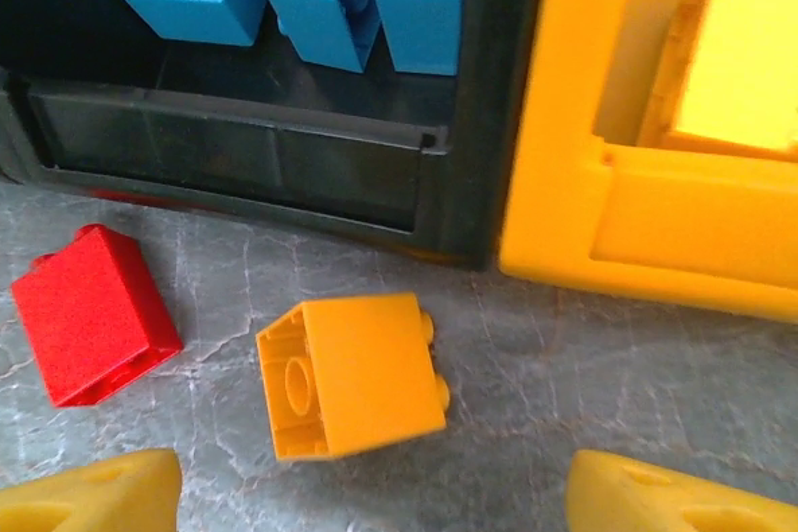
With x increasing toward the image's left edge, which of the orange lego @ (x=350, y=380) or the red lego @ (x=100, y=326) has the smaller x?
The orange lego.

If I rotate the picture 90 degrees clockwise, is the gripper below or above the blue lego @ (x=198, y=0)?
Below.

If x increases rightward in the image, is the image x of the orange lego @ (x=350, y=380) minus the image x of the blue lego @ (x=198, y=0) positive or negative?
Positive.

